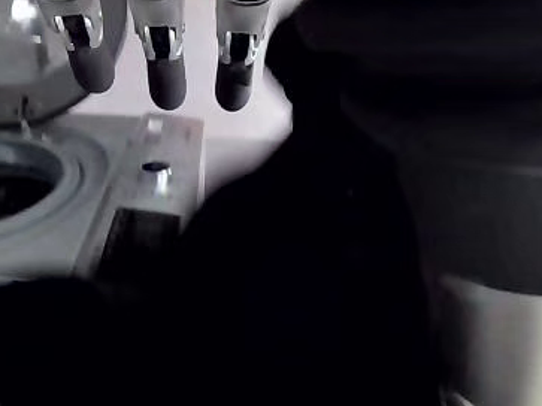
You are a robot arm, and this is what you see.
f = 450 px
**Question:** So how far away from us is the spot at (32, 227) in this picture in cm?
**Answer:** approximately 54 cm

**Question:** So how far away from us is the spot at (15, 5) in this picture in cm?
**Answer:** approximately 73 cm

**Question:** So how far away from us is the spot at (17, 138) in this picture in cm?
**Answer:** approximately 72 cm

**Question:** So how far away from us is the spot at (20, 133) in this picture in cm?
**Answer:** approximately 73 cm

